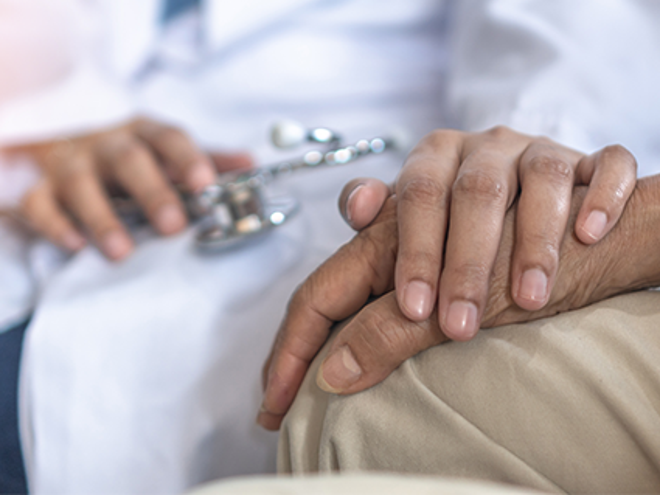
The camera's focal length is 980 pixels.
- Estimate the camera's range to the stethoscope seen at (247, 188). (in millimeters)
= 471
